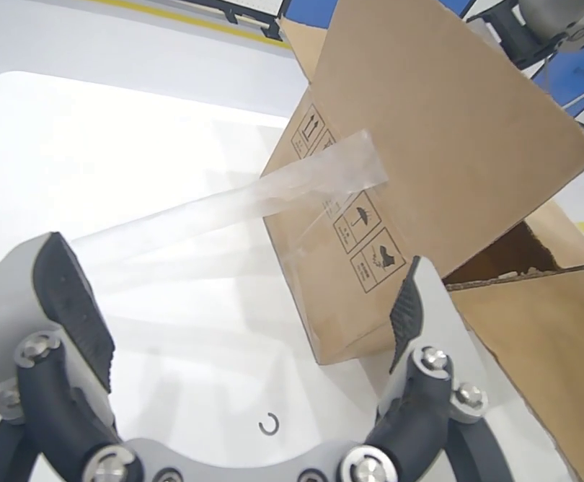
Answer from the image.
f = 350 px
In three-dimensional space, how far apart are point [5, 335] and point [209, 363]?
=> Around 25.4 centimetres, point to point.
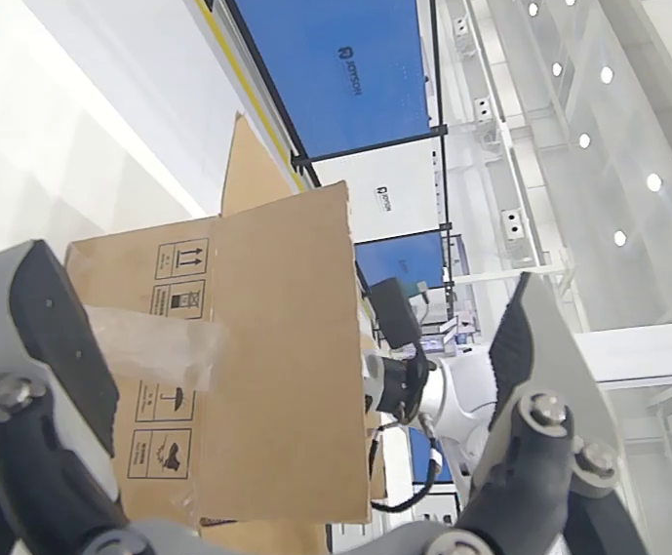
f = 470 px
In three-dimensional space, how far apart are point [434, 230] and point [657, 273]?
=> Around 317.8 centimetres, point to point.
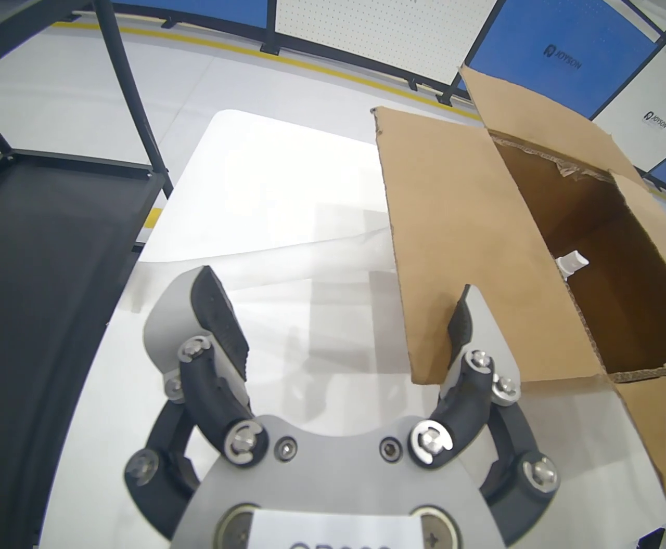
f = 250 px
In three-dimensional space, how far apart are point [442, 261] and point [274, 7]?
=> Around 235.3 centimetres, point to point.
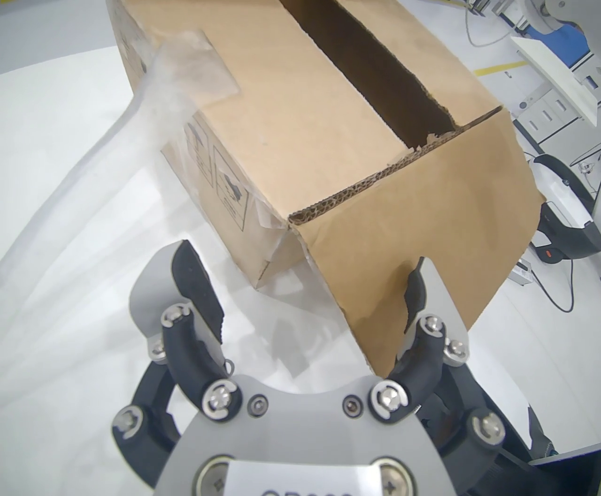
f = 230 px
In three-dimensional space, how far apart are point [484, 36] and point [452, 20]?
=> Around 70.8 centimetres, point to point.
